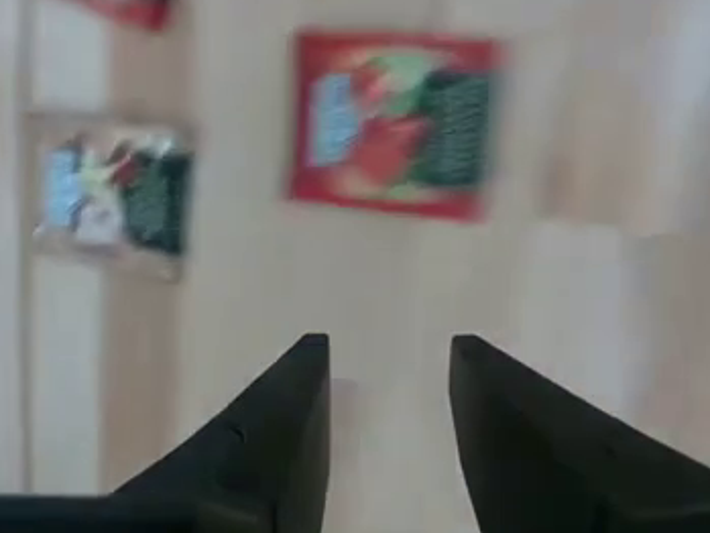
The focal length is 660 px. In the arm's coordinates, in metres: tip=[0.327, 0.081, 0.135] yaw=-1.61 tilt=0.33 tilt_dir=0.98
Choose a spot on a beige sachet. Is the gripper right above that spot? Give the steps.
Beige sachet: at (114, 190)
Going straight down, the gripper lands at: (467, 225)
Offset right in the image ≈ -0.144 m
Offset up in the image ≈ 0.009 m
Image right, in the arm's axes = (cos(yaw), sin(yaw)) = (cos(-1.61), sin(-1.61)) = (-0.039, -0.999)
Image up, in the arm's axes = (-sin(yaw), cos(yaw)) = (0.999, -0.039)
Move = offset right × image right + offset up × image up = -0.144 × (-0.039, -0.999) + 0.009 × (0.999, -0.039) = (0.015, 0.144) m
New position = tip + move = (0.327, 0.081) + (0.015, 0.144) = (0.342, 0.225) m
Distance to move = √(0.015² + 0.144²) = 0.145 m
Lined up (within 0.02 m)? 0.145 ≥ 0.02, so no
